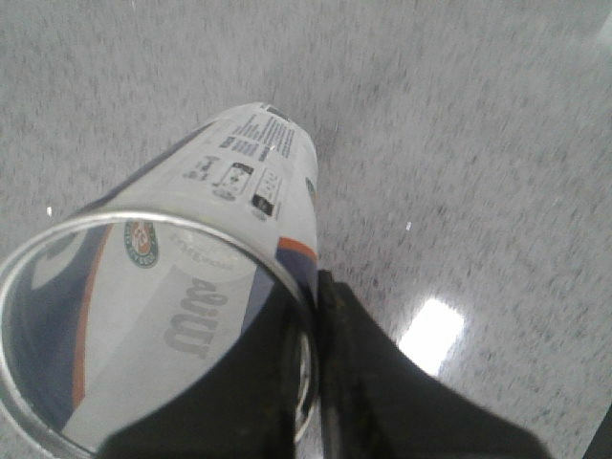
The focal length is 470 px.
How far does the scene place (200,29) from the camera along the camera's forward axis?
0.365 m

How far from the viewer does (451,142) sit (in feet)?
1.086

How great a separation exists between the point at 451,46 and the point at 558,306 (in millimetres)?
196

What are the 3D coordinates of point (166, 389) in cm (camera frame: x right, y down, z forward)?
(-4.3, 5.5, 14.4)

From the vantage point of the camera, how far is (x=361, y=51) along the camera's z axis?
353mm

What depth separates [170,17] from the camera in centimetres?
36.9

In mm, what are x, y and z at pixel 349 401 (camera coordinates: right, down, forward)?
(7, 32, 78)

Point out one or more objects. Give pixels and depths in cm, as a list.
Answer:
- can (190, 277): 17.9 cm
- table (479, 143): 33.0 cm

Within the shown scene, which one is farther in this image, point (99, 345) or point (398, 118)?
point (398, 118)

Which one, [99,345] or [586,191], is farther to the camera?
[586,191]

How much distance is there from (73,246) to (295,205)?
0.067 m

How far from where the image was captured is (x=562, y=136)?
328mm

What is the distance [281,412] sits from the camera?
67mm

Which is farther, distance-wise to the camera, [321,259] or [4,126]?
[4,126]

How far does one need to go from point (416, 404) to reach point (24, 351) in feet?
0.355

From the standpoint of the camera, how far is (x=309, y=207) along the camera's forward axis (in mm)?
156

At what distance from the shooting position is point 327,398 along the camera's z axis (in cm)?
10.2

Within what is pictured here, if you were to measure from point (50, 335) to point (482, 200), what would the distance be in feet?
0.887
